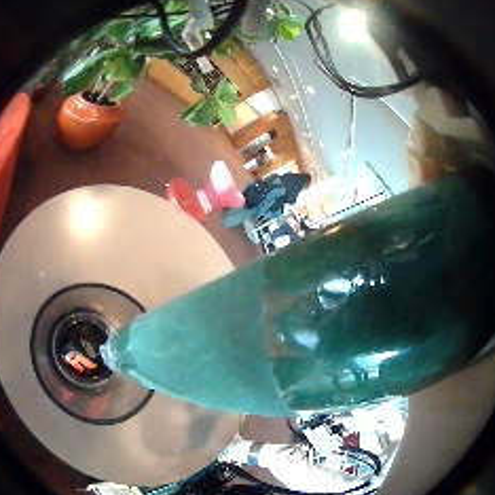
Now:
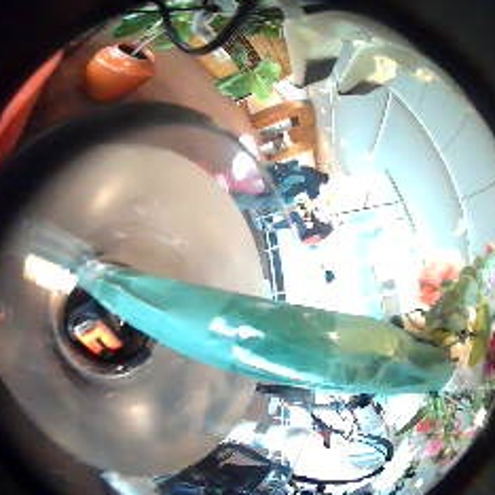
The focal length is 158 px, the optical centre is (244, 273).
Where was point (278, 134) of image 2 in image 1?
[259, 149]
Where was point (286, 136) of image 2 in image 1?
[268, 149]
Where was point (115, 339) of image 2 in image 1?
[90, 362]
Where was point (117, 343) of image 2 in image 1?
[92, 365]
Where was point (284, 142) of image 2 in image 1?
[267, 156]
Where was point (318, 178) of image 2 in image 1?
[298, 186]
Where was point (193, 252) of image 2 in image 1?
[160, 291]
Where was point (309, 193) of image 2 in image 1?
[294, 202]
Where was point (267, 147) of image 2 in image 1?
[251, 164]
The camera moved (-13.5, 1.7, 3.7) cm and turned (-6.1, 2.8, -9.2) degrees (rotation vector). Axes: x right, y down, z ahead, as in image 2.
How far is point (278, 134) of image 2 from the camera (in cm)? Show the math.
Same point in image 1: (259, 149)
Lens distortion: too large to triangulate
Depth by eye ≈ 471.1 cm
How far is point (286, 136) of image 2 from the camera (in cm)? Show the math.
Same point in image 1: (268, 149)
Lens distortion: too large to triangulate
Depth by eye ≈ 467.9 cm
